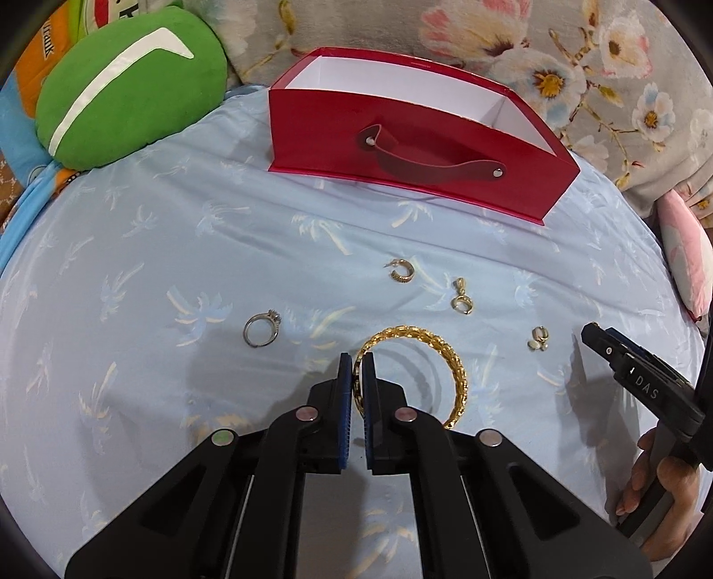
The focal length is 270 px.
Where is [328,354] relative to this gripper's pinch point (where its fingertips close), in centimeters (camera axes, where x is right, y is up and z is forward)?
(-1.6, -0.2, 2.1)

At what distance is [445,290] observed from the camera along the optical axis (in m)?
0.19

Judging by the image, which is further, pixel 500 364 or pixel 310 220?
pixel 310 220

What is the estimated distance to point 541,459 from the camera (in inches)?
4.76

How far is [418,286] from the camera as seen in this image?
18.9cm

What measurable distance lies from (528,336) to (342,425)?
6.67 inches

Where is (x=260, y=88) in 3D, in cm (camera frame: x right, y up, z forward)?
(-18.1, 37.7, 39.0)

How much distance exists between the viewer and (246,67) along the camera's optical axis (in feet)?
1.14

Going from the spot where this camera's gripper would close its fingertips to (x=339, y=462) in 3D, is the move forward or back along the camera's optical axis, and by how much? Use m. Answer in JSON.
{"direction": "back", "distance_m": 0.070}

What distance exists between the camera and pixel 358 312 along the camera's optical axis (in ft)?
0.56

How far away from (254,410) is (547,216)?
38.3cm

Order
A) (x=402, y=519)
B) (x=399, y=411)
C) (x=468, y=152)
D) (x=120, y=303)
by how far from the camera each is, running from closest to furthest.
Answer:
1. (x=399, y=411)
2. (x=402, y=519)
3. (x=120, y=303)
4. (x=468, y=152)

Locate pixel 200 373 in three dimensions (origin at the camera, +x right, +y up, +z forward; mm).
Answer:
(-88, -47, 131)

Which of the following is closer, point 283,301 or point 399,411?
point 399,411

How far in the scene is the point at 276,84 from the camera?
0.640 ft

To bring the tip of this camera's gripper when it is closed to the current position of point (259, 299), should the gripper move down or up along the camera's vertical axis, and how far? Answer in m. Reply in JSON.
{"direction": "up", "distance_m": 0.028}

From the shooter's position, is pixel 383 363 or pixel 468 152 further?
pixel 468 152

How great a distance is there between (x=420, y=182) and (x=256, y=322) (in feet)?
0.60

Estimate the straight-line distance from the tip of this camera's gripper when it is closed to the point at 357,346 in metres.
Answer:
0.03

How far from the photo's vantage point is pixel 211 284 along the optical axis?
166 mm

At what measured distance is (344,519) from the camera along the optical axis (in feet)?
0.32

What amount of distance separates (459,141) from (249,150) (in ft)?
0.75

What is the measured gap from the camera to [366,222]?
0.22m

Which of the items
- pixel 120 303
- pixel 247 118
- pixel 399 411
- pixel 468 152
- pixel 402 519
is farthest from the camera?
pixel 247 118

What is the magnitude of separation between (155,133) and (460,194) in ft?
1.44

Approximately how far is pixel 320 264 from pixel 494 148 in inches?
7.57

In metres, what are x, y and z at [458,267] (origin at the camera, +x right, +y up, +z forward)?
(0.080, 0.017, 0.204)
